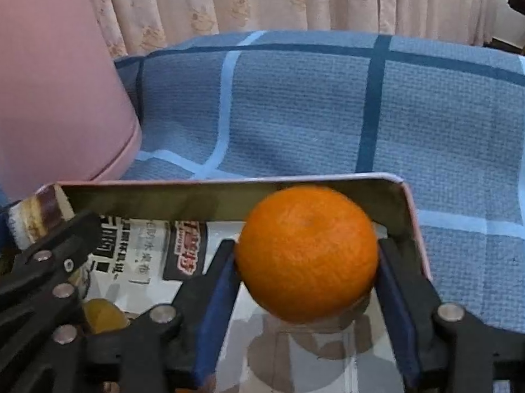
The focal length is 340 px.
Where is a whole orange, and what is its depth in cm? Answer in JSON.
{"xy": [308, 247], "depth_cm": 9.4}
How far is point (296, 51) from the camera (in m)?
0.230
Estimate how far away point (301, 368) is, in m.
0.124
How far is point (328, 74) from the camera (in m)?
0.217
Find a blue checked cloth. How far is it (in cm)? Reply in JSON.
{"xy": [495, 139], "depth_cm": 18.5}
